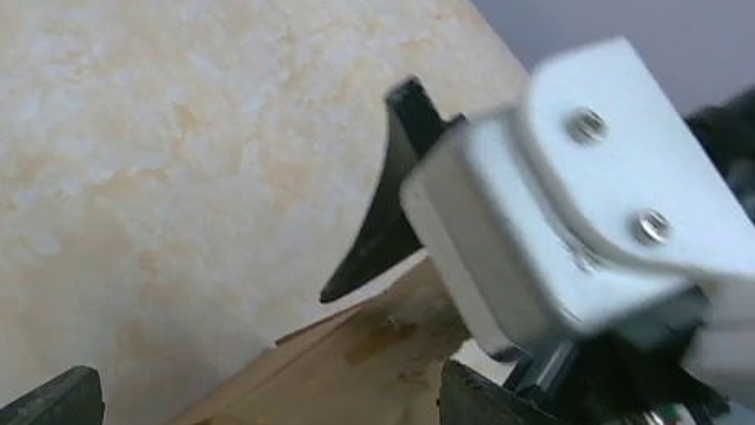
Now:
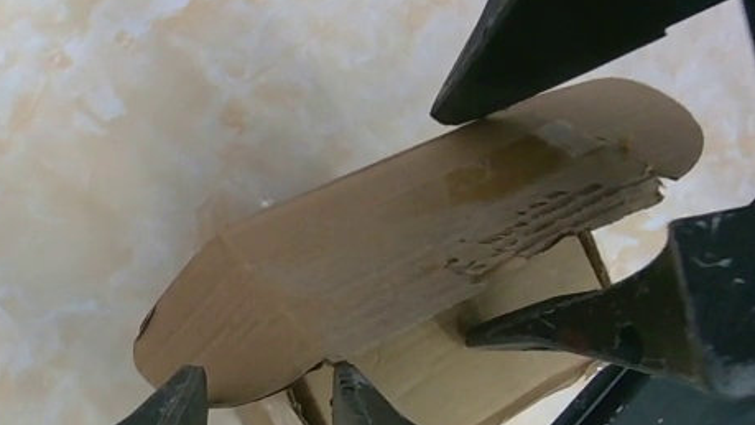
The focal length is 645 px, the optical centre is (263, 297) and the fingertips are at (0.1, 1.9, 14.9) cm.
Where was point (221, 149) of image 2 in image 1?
[137, 286]
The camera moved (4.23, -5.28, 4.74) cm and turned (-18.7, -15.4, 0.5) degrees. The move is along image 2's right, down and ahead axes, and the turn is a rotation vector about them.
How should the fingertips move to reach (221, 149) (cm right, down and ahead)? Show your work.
In image 1: (137, 286)
Lens distortion: small
With the camera's turn undone = (137, 286) rotated by (18.7, 15.4, -0.5) degrees = (310, 67)
Shift in x = 310 - 221 = 89 px
Pixels from centre = 310 - 263 = 47 px
Depth = (focal length * move right - pixels from centre * move ahead) / shift = (645 * 4.23 - 47 * 4.74) / 89 = (2728.35 - 222.78) / 89 = 2505.57 / 89 = 28.2 cm
Right of the camera = (x - centre x) * depth / focal length = (221 - 263) * 28.2 / 645 = -1.8 cm
Down from the camera = (y - centre y) * depth / focal length = (149 - 297) * 28.2 / 645 = -6.5 cm
From the fingertips = (right, down, depth) - fingertips = (-1.8, -6.5, 28.2) - (0.1, 1.9, 14.9) = (-1.9, -8.4, 13.3) cm
Between the fingers? no
